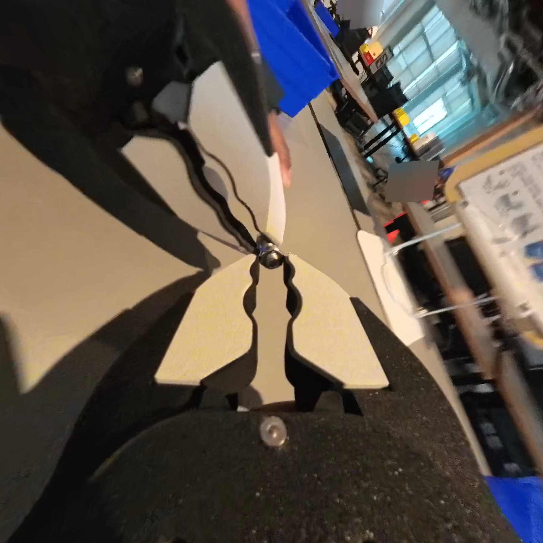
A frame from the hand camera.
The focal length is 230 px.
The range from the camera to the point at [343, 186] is 506 mm.
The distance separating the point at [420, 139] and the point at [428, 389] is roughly 4848 mm.
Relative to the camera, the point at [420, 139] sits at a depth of 3689 mm.
